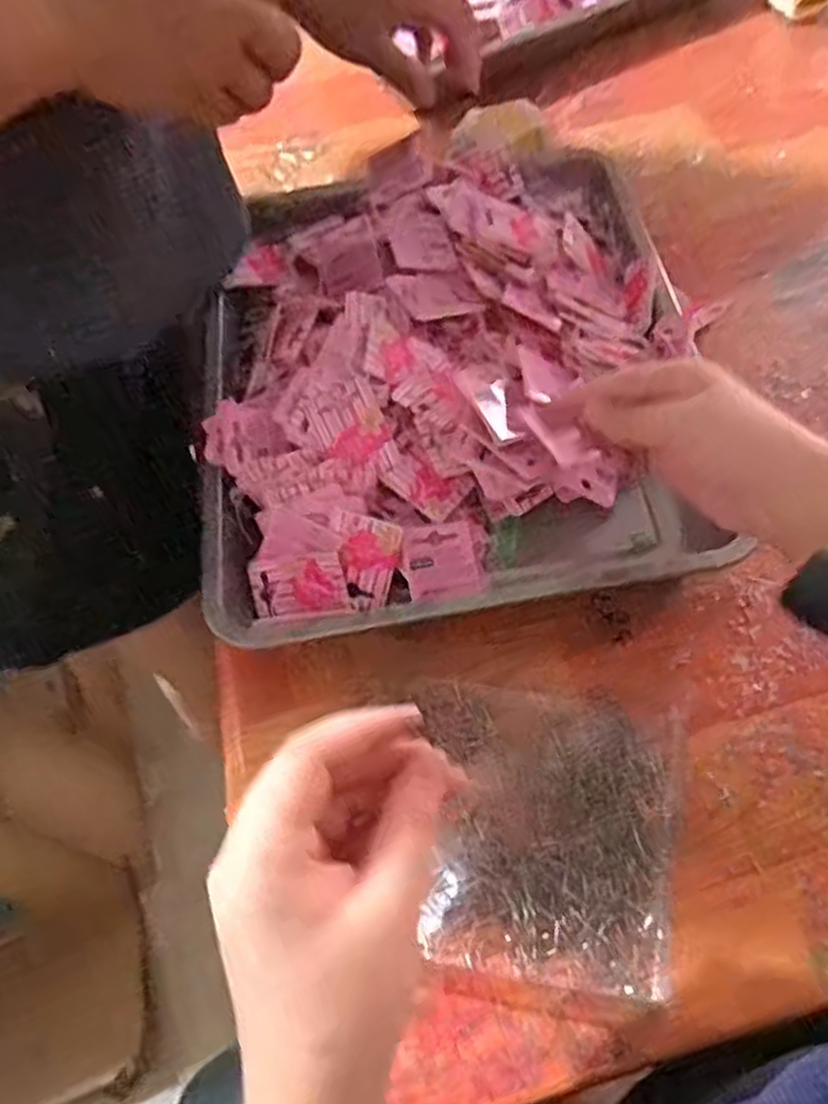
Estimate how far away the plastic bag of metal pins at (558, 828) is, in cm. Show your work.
Edges: (550, 695), (552, 1006)
Real span ≈ 17.5 cm
Span in pixels = √((552 - 550)² + (1006 - 695)²) = 311 px
Focal length ≈ 790 px
Depth = focal length · real span / span in pixels = 790 · 17.5 / 311 = 44.5 cm
